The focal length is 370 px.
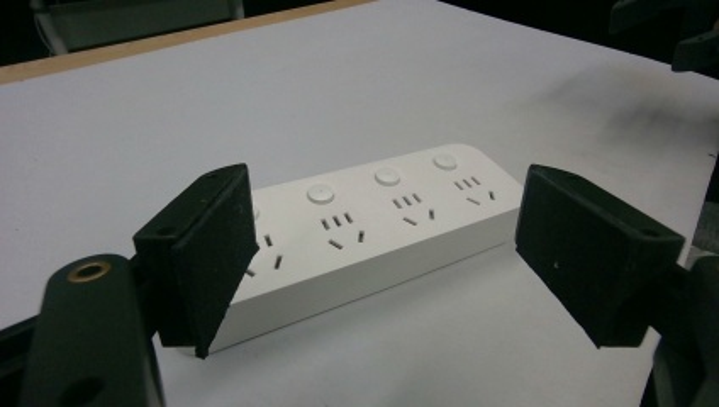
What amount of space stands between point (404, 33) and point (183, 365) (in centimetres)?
51.4

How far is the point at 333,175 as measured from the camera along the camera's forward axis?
0.215 metres

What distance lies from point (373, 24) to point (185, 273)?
1.872ft

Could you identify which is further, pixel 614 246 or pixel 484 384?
pixel 484 384

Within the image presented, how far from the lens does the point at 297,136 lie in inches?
11.77

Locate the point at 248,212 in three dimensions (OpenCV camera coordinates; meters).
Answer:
(-0.030, 0.003, 0.102)

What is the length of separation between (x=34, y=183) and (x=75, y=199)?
3.5 cm

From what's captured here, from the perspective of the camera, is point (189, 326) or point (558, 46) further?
point (558, 46)

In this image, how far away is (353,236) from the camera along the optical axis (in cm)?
18.1

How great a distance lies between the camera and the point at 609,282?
0.075m

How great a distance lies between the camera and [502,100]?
0.376m

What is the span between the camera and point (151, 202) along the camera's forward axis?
0.230 metres

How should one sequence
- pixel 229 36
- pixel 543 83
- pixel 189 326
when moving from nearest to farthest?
pixel 189 326, pixel 543 83, pixel 229 36

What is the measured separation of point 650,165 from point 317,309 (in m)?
0.301

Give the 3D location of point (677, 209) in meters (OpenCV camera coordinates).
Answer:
(0.227, 0.005, 0.259)

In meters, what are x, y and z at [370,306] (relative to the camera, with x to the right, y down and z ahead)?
(0.006, 0.052, 0.186)

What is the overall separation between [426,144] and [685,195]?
7.71 inches

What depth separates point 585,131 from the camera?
33.8 cm

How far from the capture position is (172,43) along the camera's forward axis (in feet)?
1.478

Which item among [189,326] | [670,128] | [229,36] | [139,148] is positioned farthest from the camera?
[229,36]

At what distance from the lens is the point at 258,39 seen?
476mm

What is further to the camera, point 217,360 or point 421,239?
point 421,239

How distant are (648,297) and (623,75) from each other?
1.666ft
